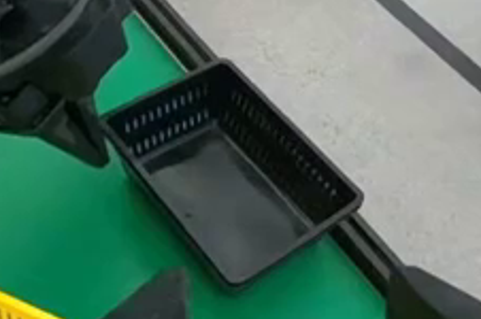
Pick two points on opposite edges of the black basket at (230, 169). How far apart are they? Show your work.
Actual span: about 14.7 cm
Edges: (167, 87), (299, 246)
Span in the image = sqrt((299 - 167)^2 + (246 - 87)^2) = 207 px
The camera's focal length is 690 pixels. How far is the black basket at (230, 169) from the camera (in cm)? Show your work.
Distance = focal length * actual span / span in the image = 690 * 14.7 / 207 = 49.0 cm
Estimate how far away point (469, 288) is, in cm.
136.7
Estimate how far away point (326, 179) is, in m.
0.471
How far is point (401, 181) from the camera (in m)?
1.511
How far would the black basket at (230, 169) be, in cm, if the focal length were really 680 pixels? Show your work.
Distance = focal length * actual span / span in the image = 680 * 14.7 / 207 = 48.3 cm
